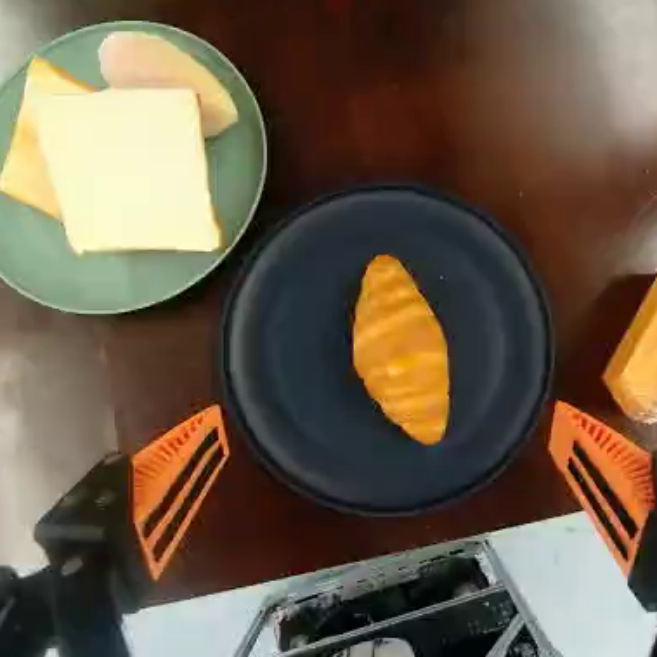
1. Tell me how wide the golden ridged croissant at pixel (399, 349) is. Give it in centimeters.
around 6.8 centimeters
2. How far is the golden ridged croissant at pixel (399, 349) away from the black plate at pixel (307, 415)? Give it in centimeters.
around 9.6 centimeters
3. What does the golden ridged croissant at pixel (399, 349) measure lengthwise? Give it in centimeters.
around 12.1 centimeters
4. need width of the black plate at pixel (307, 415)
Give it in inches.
around 10.0 inches
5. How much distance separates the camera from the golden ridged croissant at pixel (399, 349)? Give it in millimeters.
around 289 millimeters
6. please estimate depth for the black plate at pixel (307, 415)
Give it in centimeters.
around 32.5 centimeters
